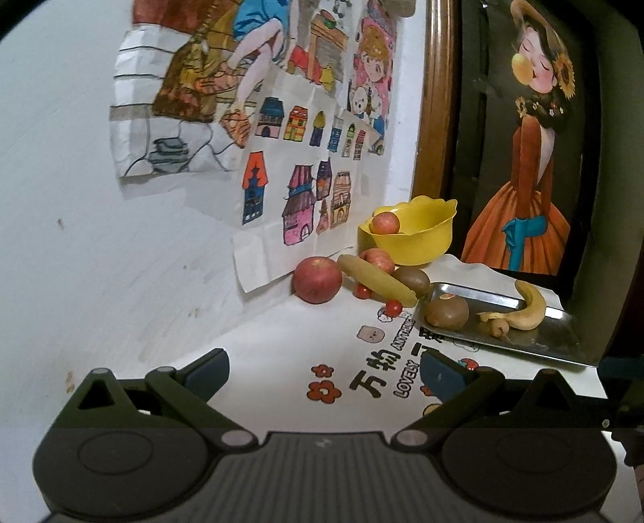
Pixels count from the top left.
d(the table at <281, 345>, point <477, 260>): 0.947 m
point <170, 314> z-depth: 0.249 m
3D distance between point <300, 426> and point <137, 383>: 0.160 m
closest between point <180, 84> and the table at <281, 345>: Point <180, 84>
